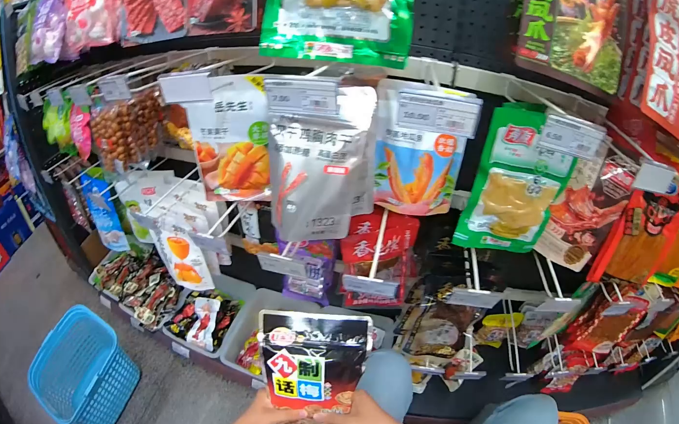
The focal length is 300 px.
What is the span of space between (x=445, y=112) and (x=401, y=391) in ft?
1.707

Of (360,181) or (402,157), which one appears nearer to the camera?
(360,181)

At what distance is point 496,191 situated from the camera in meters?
0.386

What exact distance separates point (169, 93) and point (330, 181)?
24.4cm

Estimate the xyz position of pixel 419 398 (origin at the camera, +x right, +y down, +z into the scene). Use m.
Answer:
(0.266, 0.647, 0.863)

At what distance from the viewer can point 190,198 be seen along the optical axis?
66.7 centimetres

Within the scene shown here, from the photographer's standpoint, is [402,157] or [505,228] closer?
[505,228]

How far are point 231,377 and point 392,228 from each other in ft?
2.743

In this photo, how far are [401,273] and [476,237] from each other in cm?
24.7

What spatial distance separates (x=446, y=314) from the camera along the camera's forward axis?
51.0 centimetres

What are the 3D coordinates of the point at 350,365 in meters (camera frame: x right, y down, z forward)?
(0.015, 0.217, 0.386)

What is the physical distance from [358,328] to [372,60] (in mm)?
357

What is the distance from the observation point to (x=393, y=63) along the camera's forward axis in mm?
332

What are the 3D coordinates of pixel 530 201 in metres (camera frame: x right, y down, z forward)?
(0.279, -0.010, 0.375)

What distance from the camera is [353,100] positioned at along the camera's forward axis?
14.40 inches

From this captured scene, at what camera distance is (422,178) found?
19.32 inches

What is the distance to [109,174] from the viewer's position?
1.711 ft

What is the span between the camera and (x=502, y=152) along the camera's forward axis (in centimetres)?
34.8

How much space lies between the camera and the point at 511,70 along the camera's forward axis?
448 mm

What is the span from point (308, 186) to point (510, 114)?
291mm
